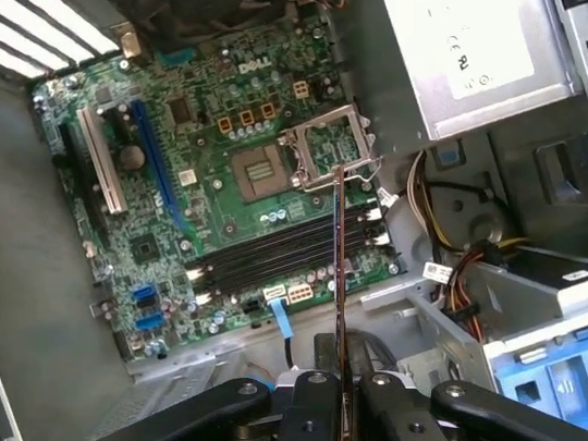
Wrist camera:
The point at column 310, row 120 nearer to the lens than the point at column 413, row 66? (Y/N)
=> N.
I need to know which is nearer the camera, the point at column 182, row 293 or the point at column 2, row 29. Tell me briefly.
=> Closer: the point at column 2, row 29
What's the z-distance of the point at column 144, row 44 from the camera? Tell me briefly.
=> 0.336 metres, roughly.
The point at column 182, row 293 and the point at column 279, row 217: distance? Tell me briefly.
=> Somewhere around 0.103 metres.
How much extra depth does the point at column 279, row 217 have over the point at column 26, row 424? Tell me briefly.
=> It's 0.102 metres farther away.
